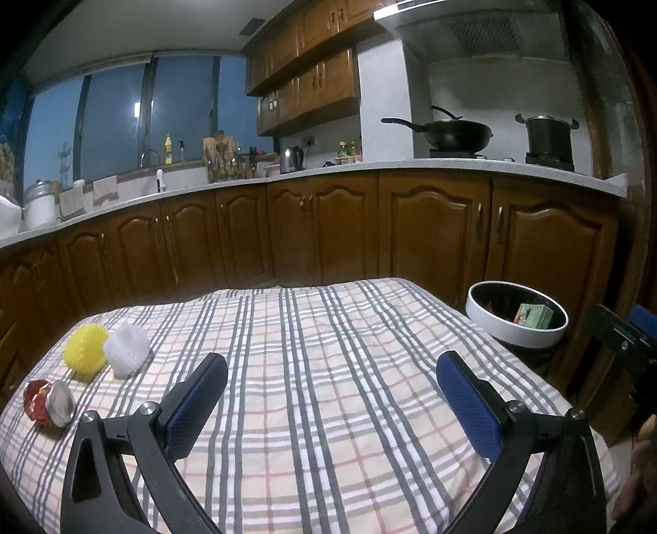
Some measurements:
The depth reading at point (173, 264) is 1.2 meters.
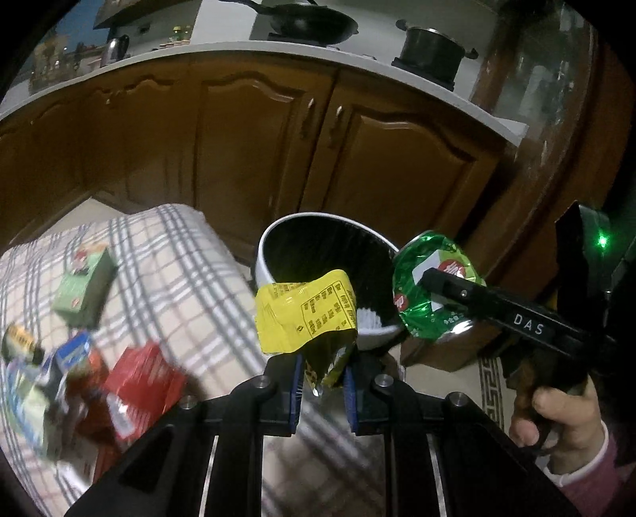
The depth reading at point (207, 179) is 0.7 meters.
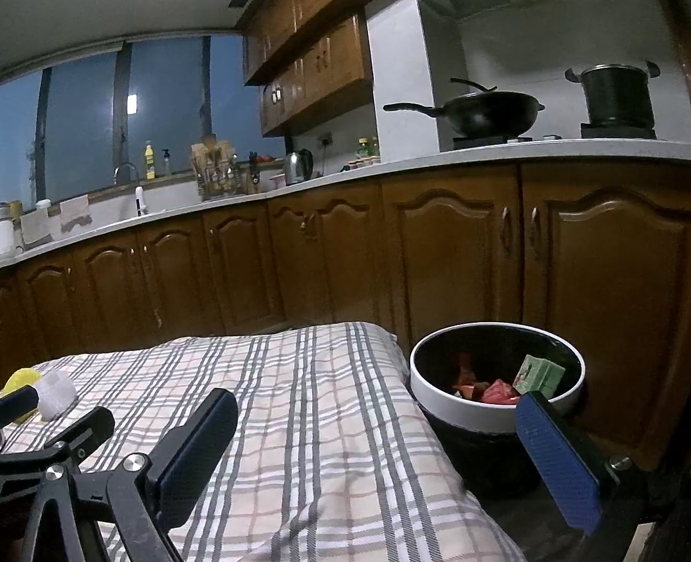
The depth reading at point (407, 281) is 1.0 meters.
